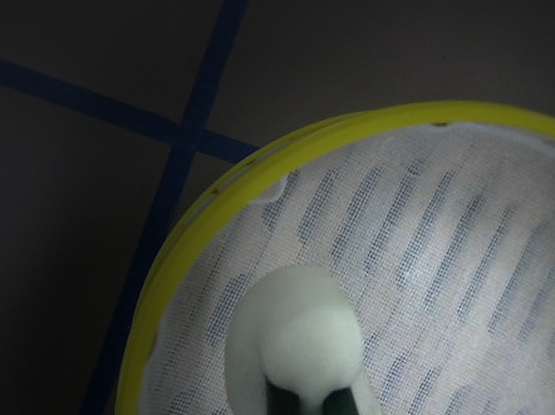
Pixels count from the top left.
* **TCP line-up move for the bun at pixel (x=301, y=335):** left 0.2 cm / up 2.4 cm
